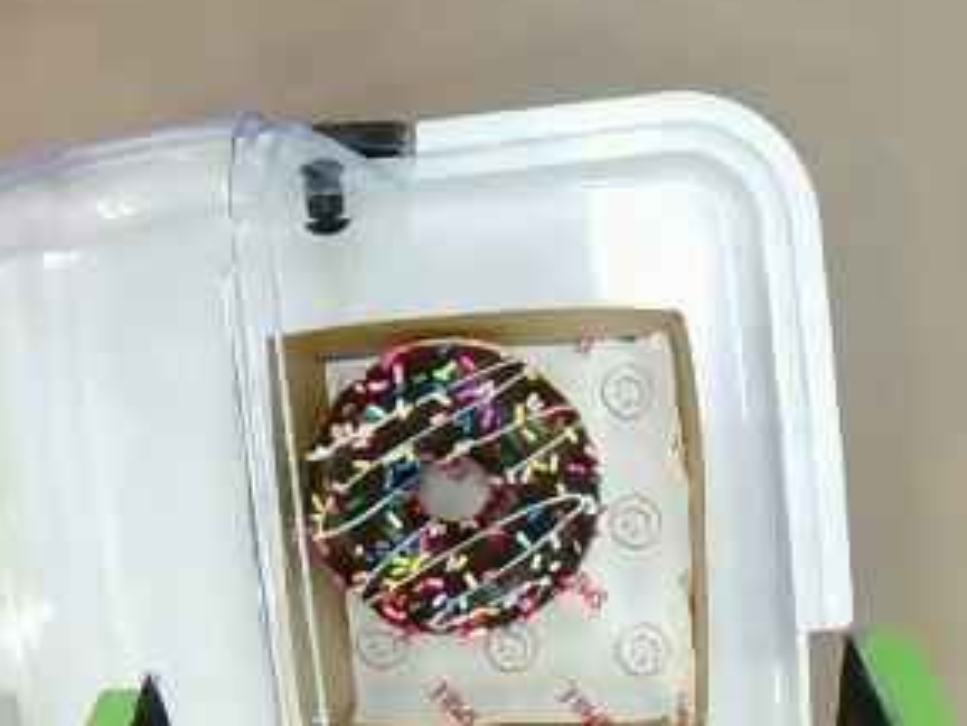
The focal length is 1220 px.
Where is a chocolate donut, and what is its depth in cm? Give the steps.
Location: (448, 401)
Edge pixels: (453, 341), (453, 630)
Apparent size = 630 - 341 = 289 px
True size ≈ 9.2 cm
Distance from the camera = focal length · true size / apparent size = 1220 · 9.2 / 289 = 38.8 cm
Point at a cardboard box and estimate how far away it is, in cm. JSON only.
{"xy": [313, 593], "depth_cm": 38.6}
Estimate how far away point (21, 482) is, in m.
0.418
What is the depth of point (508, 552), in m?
0.371
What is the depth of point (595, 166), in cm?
38.7
